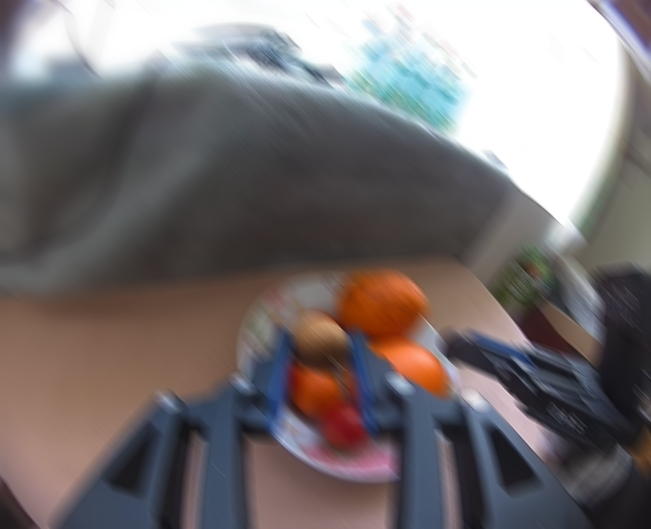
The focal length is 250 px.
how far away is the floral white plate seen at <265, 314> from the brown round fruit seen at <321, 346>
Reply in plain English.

They're about 9.4 cm apart.

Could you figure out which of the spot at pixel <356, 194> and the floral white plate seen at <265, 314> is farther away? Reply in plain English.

The spot at pixel <356, 194>, it's more distant.

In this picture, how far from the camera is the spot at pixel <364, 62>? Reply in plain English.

It's 29.1 cm away.

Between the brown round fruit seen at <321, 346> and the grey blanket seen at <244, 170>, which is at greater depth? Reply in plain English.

The grey blanket is further.

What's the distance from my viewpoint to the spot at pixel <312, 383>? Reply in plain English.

Close to 14.7 cm.

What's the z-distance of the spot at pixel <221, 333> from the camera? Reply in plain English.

I'd estimate 18.9 cm.

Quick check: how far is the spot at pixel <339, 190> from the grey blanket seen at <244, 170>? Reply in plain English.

Straight line: 8.4 cm.

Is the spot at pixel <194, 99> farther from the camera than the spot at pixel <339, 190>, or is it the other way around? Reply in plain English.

It would be the spot at pixel <339, 190>.

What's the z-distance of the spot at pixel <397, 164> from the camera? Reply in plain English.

Roughly 21.4 cm from the viewpoint.

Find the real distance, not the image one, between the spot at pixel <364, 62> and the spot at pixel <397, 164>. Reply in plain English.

Approximately 23.0 cm.

